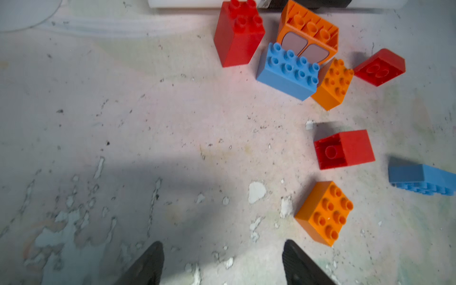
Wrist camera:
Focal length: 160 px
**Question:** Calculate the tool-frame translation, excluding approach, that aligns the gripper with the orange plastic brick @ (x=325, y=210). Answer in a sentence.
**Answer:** Aligning the claw with the orange plastic brick @ (x=325, y=210) in gripper coordinates takes 95 millimetres to the right and 23 millimetres down.

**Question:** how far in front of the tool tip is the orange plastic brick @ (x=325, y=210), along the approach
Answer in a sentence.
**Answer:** In the pointing direction, the distance still to close between the jaws and the orange plastic brick @ (x=325, y=210) is 47 millimetres.

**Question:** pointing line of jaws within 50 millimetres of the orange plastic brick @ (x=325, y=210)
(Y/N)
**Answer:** N.

